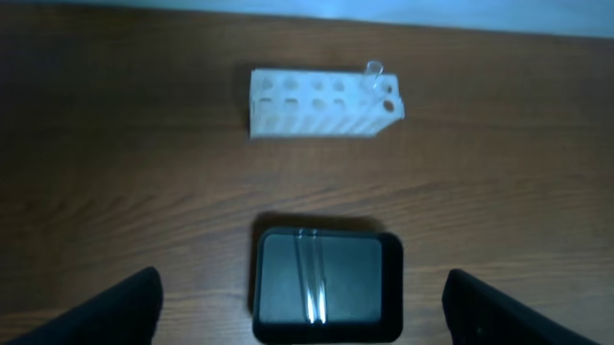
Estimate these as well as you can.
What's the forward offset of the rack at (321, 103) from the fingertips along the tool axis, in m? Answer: 0.29
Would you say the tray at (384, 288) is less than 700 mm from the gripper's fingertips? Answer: Yes
